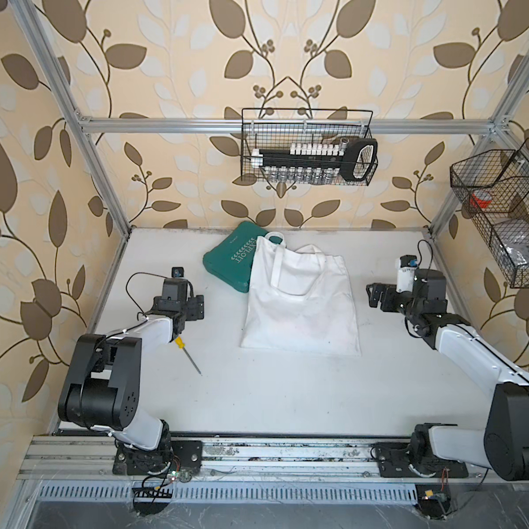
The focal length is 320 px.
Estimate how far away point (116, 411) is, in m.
0.448
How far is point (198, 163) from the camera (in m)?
1.045
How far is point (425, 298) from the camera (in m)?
0.690
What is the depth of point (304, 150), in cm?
83.3
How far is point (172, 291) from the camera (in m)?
0.751
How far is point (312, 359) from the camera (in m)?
0.911
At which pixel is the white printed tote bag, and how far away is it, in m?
(301, 299), 0.993 m
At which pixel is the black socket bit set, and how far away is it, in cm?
(355, 159), 85.1 cm
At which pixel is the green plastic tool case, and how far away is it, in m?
(230, 261), 1.070 m
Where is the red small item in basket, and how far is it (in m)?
(482, 198), 0.888 m
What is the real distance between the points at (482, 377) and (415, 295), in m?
0.232
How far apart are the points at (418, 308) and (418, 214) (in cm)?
64.5
